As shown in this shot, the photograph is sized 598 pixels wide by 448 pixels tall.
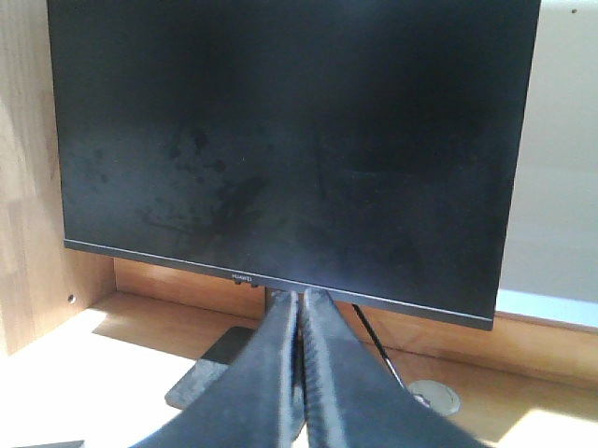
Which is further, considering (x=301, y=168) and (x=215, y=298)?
(x=215, y=298)

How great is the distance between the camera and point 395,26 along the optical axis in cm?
41.0

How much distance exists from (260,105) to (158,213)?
18.9 cm

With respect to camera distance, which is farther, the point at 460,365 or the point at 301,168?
the point at 460,365

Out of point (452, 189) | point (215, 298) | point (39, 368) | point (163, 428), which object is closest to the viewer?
point (163, 428)

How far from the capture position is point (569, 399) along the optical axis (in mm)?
580

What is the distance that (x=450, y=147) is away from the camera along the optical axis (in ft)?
1.356

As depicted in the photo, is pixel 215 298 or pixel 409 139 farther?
pixel 215 298

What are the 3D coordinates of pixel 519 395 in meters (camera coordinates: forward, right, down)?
(0.589, 0.277, 0.237)

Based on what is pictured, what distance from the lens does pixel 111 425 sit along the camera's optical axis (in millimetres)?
525

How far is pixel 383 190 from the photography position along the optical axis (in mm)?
447

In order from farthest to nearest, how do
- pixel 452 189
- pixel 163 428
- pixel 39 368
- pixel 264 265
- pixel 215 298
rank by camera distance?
1. pixel 215 298
2. pixel 39 368
3. pixel 264 265
4. pixel 452 189
5. pixel 163 428

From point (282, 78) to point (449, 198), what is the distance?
198 millimetres

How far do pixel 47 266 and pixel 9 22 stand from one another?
0.337 meters

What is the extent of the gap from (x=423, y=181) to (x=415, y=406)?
1.236 ft

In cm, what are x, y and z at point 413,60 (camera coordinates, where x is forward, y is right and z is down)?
(41.0, 10.1, -13.0)

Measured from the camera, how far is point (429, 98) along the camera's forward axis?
41.1cm

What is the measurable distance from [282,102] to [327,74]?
0.054 m

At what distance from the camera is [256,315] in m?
0.754

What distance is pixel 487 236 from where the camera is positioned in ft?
1.375

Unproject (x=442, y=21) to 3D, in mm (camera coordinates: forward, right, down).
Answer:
(395, 121, -157)

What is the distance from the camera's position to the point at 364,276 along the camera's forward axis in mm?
476

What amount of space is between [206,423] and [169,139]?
1.620 ft
